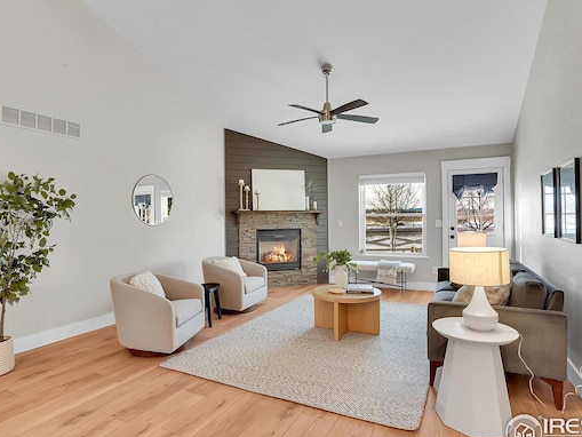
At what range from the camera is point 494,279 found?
206 centimetres

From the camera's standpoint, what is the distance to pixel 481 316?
2.11 m

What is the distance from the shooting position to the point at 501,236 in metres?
5.72

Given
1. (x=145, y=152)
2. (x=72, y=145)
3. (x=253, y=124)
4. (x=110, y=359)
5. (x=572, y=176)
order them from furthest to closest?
(x=253, y=124) > (x=145, y=152) > (x=72, y=145) > (x=110, y=359) > (x=572, y=176)

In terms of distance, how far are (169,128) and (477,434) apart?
4.78 m

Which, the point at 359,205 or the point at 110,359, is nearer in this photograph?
the point at 110,359

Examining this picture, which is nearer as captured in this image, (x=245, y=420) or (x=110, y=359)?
(x=245, y=420)

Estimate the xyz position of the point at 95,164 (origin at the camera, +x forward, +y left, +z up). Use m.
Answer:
(3.94, 2.23, 0.62)

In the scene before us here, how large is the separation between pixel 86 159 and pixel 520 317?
4300 mm

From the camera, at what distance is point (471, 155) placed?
5921 mm

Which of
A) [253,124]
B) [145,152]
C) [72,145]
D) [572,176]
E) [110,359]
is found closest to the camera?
[572,176]

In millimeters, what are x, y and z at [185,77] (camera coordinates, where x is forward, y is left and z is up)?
(4817, 1448, 1930)

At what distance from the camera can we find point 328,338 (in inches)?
141

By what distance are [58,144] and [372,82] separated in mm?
3513

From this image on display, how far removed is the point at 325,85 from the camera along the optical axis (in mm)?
4347

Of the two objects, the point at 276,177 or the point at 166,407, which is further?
the point at 276,177

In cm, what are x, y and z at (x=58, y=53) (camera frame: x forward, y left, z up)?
(362, 242, 171)

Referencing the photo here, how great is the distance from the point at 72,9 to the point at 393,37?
338cm

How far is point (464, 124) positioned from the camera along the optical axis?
5120mm

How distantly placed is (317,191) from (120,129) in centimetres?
372

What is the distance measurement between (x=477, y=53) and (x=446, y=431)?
336 centimetres

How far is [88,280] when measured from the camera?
383cm

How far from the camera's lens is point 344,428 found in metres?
2.02
